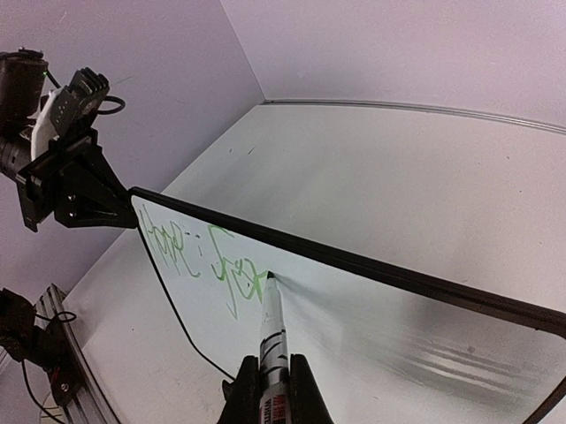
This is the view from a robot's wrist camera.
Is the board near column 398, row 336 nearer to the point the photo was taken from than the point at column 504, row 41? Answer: Yes.
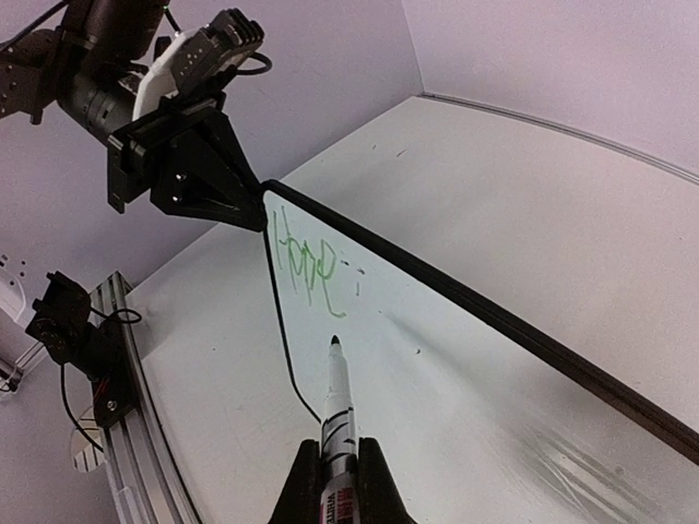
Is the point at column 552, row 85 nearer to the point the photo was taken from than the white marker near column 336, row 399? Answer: No.
